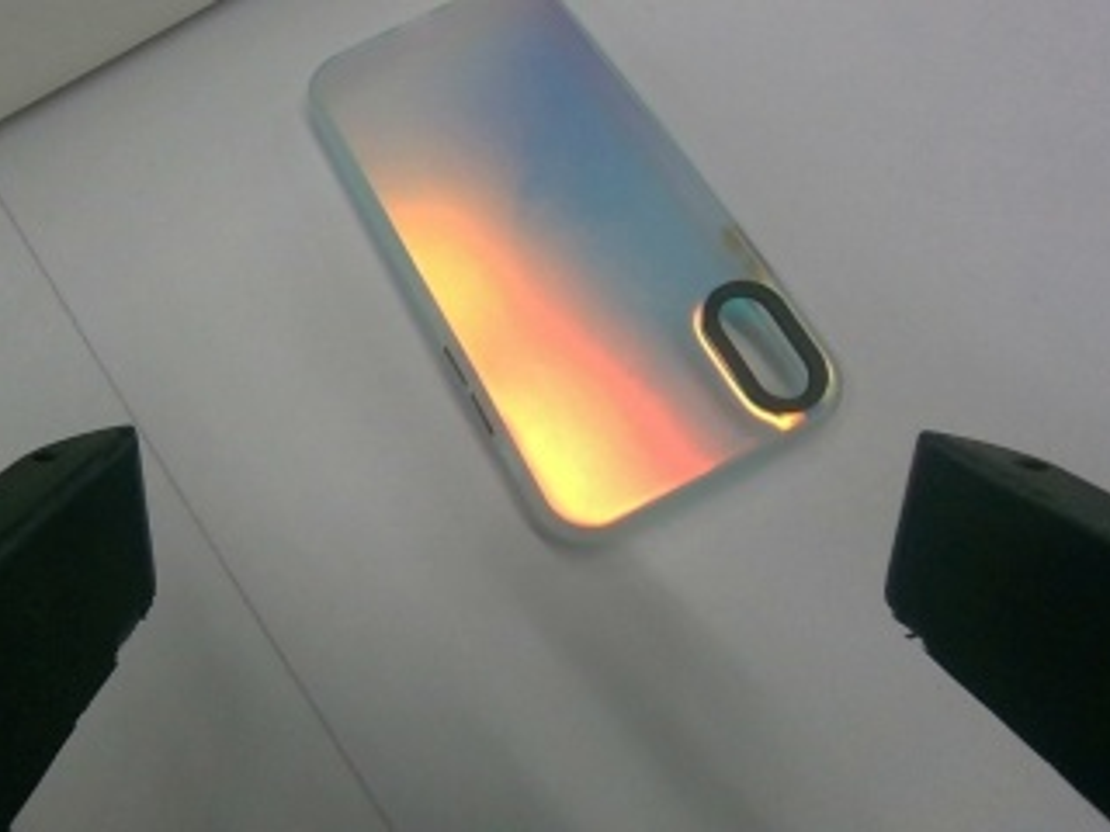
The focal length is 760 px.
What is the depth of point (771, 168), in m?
0.194
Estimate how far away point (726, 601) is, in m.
0.157
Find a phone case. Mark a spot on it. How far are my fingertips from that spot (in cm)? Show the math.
Where the fingertips would meet: pixel (505, 459), depth ~ 11.2 cm
Phone case: pixel (633, 355), depth ~ 17.8 cm
Forward = object depth - fingertip depth = 17.8 - 11.2 = 6.6 cm
Right of the fingertips ~ 3.5 cm
Down from the fingertips ~ -2.1 cm
Total distance = sqrt(forward**2 + right**2 + down**2) = sqrt(6.6**2 + 3.5**2 + (-2.1)**2) = 7.8 cm
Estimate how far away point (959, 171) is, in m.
0.190
